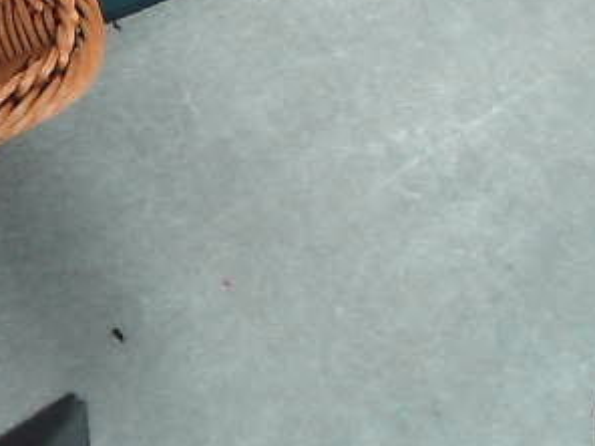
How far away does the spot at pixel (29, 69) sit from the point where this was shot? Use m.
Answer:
0.274
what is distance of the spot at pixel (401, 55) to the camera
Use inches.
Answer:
15.8
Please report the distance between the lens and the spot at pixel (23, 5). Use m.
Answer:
0.291
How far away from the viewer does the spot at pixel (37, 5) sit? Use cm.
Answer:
28.7
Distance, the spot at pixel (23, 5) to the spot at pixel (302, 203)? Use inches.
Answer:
5.0
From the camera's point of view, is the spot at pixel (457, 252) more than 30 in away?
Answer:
nope
